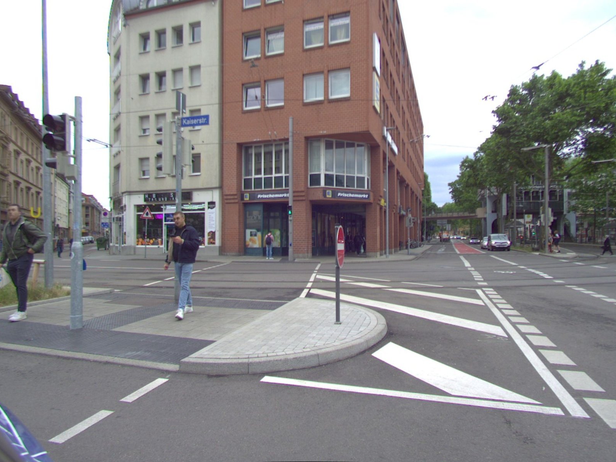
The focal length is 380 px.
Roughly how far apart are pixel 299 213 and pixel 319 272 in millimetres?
8793

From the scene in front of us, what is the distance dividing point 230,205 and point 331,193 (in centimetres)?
688

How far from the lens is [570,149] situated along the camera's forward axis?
3262 cm

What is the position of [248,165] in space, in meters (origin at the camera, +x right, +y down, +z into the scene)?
(-4.01, -4.30, 26.00)

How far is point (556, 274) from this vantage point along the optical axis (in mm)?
13821

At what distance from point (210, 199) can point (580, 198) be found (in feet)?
200

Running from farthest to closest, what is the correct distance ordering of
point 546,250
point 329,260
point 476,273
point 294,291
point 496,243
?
point 496,243, point 546,250, point 329,260, point 476,273, point 294,291

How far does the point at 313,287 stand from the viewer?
10.8 metres

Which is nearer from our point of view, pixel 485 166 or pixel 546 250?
pixel 546 250

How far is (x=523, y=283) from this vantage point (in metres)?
11.5

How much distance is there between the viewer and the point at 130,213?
28063mm

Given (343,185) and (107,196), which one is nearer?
(343,185)

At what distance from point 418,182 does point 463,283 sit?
5254 cm

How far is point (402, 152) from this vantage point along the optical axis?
39470mm

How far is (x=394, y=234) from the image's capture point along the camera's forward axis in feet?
120

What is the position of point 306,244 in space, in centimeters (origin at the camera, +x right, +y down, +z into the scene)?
(-9, 82, 2366)

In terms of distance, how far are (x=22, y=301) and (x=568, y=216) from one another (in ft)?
260

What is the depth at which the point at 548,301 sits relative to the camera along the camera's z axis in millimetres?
8001

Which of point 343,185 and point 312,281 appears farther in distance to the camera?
point 343,185

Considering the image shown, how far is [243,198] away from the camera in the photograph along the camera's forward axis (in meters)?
25.4

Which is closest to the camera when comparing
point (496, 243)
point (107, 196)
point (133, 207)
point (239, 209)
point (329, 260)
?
point (329, 260)

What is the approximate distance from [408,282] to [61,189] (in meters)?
83.3

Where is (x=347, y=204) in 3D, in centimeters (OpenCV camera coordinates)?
(273, -177, 2651)
